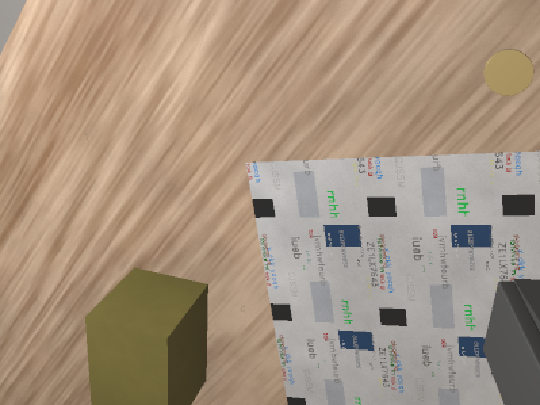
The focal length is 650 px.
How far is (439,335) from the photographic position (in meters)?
0.409

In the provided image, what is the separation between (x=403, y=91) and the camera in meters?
0.353

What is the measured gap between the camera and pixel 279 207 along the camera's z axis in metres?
0.408

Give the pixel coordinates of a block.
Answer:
(148, 352)

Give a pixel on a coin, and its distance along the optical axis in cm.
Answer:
[508, 72], 33.1 cm

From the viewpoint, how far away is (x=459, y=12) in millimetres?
328

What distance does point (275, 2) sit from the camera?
355mm

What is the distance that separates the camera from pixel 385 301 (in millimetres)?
412

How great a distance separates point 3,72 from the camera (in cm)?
43.2

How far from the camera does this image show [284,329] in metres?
0.445

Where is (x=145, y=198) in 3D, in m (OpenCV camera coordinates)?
(-0.084, -0.003, 0.437)
